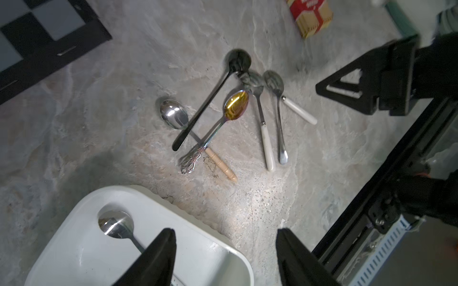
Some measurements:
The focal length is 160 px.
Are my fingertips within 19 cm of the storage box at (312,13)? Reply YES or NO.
NO
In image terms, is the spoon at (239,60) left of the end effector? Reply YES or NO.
NO
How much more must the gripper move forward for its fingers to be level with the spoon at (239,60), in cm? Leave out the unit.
26.9
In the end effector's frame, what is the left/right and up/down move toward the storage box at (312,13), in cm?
16.7 to the right and 16.1 up
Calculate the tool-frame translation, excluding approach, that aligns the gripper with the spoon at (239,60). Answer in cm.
2.4 to the right and 8.6 up
